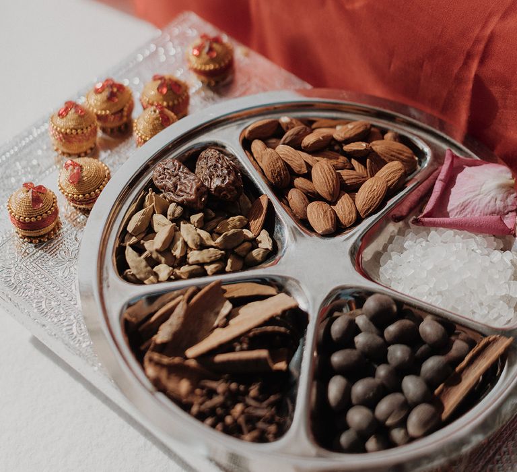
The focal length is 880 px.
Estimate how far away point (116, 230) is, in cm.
44.5
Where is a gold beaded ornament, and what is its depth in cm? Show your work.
Pixel: (34, 213)
Edges: (23, 183), (44, 241)
Apparent size = sqrt((44 - 23)^2 + (241 - 183)^2) = 62 px
Physical size: about 3.3 cm
Depth = focal length * physical size / apparent size = 880 * 3.3 / 62 = 46.8 cm
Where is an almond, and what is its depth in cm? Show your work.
Pixel: (396, 154)
Edges: (371, 142), (417, 164)
Apparent size = sqrt((417 - 371)^2 + (164 - 142)^2) = 51 px
Physical size: about 2.7 cm
Depth = focal length * physical size / apparent size = 880 * 2.7 / 51 = 46.6 cm
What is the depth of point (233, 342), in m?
0.403
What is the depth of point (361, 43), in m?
0.528
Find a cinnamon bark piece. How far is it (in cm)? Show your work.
Pixel: (244, 321)
Edges: (186, 355), (291, 297)
Apparent size = sqrt((291 - 186)^2 + (355 - 297)^2) = 120 px
Physical size: about 5.6 cm
Depth = focal length * physical size / apparent size = 880 * 5.6 / 120 = 41.1 cm
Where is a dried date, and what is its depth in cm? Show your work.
Pixel: (180, 184)
Edges: (156, 166), (204, 203)
Apparent size = sqrt((204 - 156)^2 + (203 - 166)^2) = 61 px
Physical size: about 3.1 cm
Depth = focal length * physical size / apparent size = 880 * 3.1 / 61 = 44.7 cm
